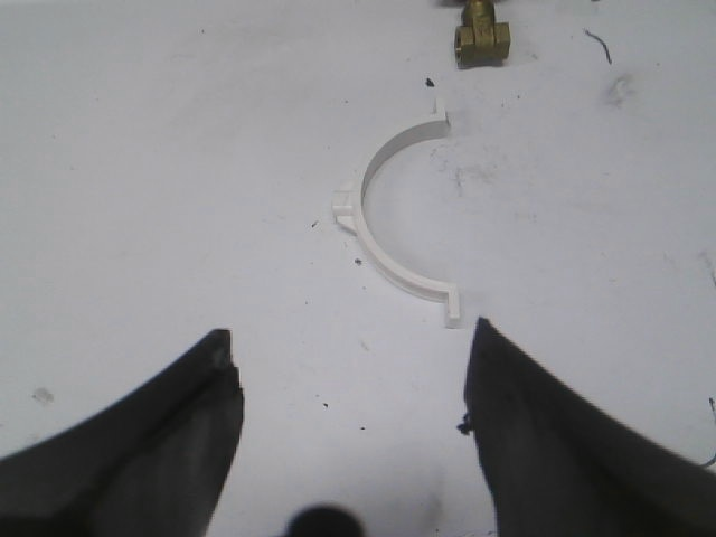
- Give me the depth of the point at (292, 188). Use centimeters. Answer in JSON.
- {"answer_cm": 35.4}
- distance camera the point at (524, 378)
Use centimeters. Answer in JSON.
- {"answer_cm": 9.6}
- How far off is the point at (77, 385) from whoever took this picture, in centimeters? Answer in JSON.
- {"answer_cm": 30.7}
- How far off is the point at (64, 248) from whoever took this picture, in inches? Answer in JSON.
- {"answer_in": 13.4}
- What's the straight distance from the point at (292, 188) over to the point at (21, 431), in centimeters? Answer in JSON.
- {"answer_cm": 20.3}
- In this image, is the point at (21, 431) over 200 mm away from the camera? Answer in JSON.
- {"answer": true}
